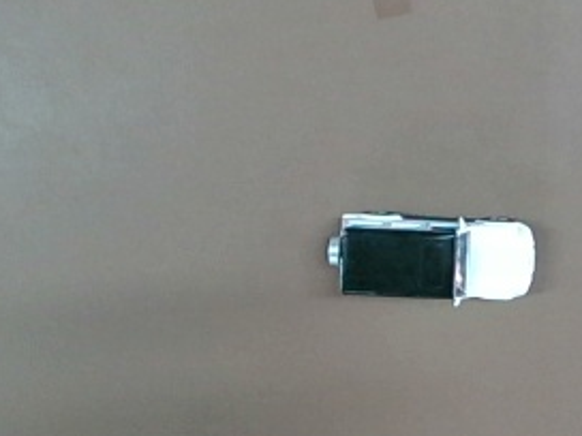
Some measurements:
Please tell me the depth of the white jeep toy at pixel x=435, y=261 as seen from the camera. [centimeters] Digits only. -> 51.8
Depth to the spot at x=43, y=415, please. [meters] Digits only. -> 0.617
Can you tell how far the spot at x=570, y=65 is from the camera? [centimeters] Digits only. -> 52.0
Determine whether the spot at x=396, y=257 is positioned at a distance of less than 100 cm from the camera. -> Yep
